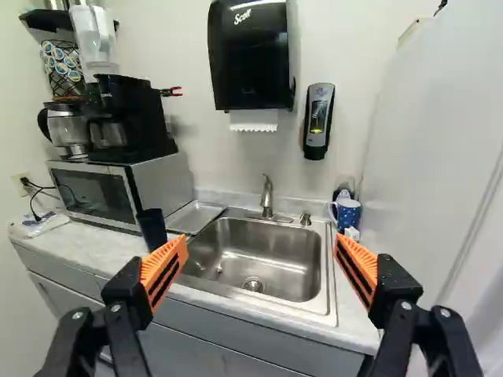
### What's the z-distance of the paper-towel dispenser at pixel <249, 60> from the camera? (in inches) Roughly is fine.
24 inches

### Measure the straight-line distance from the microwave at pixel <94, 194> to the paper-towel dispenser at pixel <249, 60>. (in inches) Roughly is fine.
33 inches

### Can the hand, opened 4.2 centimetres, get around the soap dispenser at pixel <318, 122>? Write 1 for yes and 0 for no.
0

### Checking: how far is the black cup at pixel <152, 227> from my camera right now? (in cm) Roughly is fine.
65 centimetres

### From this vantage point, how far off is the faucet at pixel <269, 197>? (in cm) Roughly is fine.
90 centimetres

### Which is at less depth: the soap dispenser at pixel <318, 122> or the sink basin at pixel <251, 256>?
the soap dispenser

